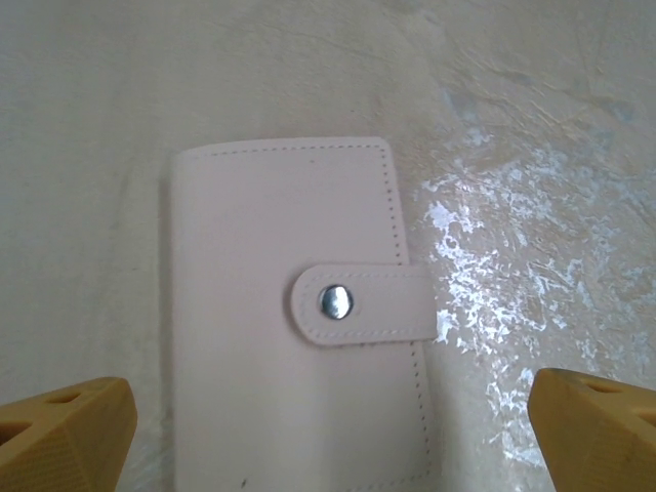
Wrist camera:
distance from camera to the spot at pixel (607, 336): 0.139 m
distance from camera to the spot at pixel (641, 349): 0.139 m
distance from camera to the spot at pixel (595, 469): 0.072 m
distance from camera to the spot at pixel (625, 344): 0.139 m
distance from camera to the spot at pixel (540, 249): 0.146 m
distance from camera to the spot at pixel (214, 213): 0.124 m
